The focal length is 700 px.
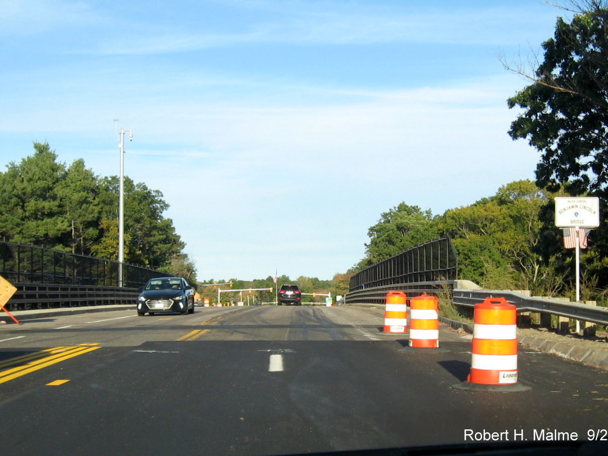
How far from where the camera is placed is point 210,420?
6.72 m

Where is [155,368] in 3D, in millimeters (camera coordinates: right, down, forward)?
(-2168, 2054, 10251)

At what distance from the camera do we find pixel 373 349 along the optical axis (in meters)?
12.8

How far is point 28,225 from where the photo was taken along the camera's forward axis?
74.5 metres

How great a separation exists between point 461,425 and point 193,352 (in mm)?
6816

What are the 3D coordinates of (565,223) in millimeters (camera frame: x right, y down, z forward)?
(5649, -100, 15271)

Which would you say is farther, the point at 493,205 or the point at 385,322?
the point at 493,205

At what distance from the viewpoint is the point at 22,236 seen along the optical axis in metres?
74.5

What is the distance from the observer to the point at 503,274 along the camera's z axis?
20821mm

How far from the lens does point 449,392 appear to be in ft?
26.9

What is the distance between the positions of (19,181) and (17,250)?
5318cm

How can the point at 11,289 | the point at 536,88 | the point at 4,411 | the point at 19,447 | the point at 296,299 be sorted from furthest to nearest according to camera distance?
the point at 296,299, the point at 536,88, the point at 11,289, the point at 4,411, the point at 19,447

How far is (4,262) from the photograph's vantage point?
2648 centimetres

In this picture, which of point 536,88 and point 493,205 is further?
point 493,205

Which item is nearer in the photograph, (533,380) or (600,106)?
(533,380)

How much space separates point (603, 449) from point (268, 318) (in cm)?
1904

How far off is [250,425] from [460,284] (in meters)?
15.5

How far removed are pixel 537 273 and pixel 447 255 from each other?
500 cm

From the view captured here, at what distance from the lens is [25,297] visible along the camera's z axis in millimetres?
27143

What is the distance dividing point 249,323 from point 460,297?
19.8 feet

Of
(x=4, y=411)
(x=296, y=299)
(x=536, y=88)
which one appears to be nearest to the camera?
(x=4, y=411)

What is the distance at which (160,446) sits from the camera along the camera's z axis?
5.76 metres

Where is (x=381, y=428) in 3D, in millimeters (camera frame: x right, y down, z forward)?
(692, 1800, 6319)
